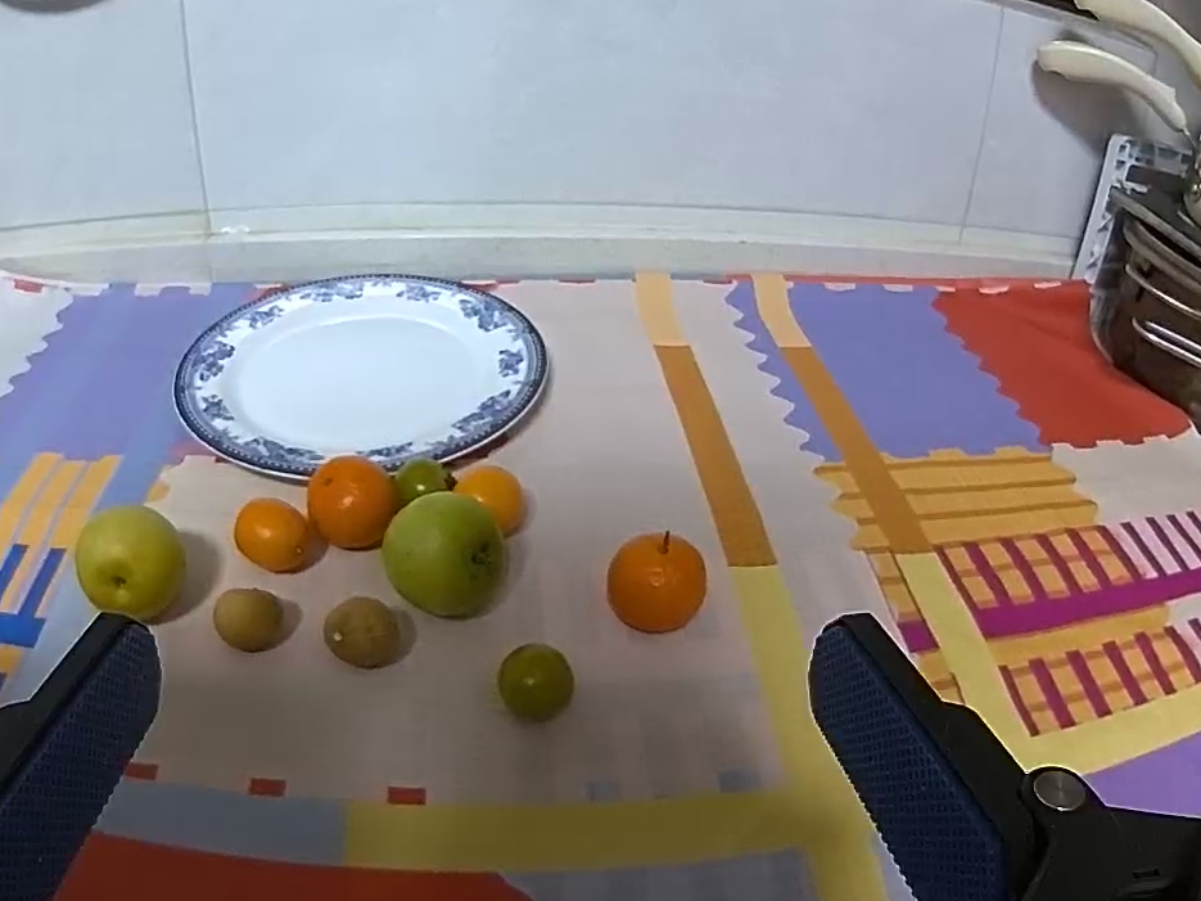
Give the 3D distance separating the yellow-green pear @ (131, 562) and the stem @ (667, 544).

They're about 8.4 inches apart.

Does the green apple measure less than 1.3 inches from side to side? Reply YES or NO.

NO

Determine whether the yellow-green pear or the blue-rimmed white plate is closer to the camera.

Going with the yellow-green pear.

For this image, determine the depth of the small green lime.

It's about 10.5 inches away.

